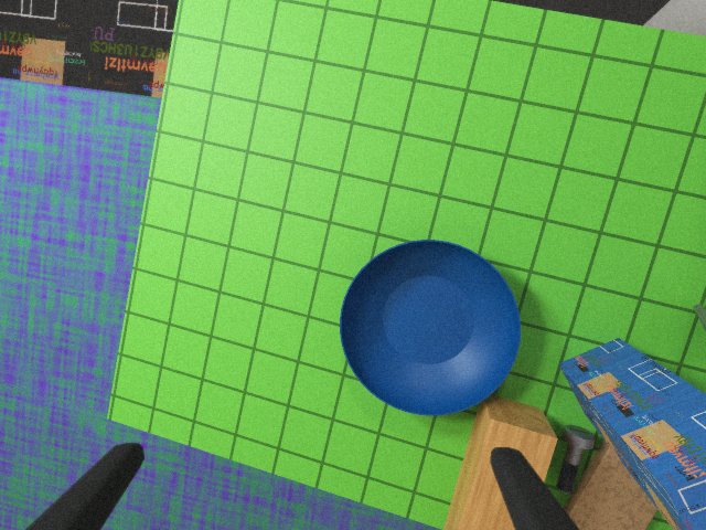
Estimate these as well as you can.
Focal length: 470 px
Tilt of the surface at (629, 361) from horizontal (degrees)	90
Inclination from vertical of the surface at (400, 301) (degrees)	90
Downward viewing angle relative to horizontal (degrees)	79
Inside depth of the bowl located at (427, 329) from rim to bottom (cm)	3
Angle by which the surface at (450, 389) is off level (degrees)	42
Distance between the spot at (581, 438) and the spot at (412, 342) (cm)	15
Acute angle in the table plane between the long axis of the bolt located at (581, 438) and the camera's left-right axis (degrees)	78
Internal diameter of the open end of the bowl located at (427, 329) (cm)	13
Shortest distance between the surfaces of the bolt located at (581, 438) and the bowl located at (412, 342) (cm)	7
